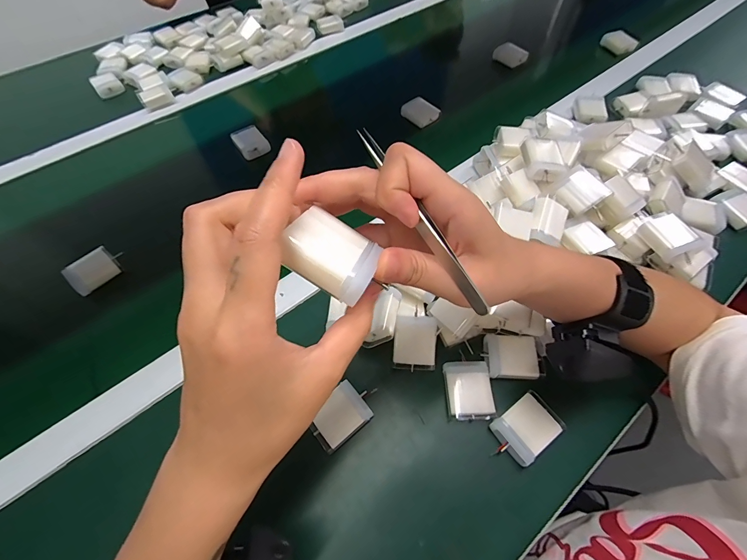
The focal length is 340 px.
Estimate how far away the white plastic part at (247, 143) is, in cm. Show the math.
Edge pixels: (242, 128), (260, 156)
True size ≈ 5.1 cm
Size in pixels = √((260 - 242)² + (156 - 128)²) = 33 px
Depth = focal length × true size / size in pixels = 340 × 5.1 / 33 = 52.5 cm
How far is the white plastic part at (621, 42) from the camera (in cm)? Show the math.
Edge pixels: (604, 34), (632, 52)
True size ≈ 6.1 cm
Size in pixels = √((632 - 604)² + (52 - 34)²) = 33 px
Depth = focal length × true size / size in pixels = 340 × 6.1 / 33 = 62.8 cm
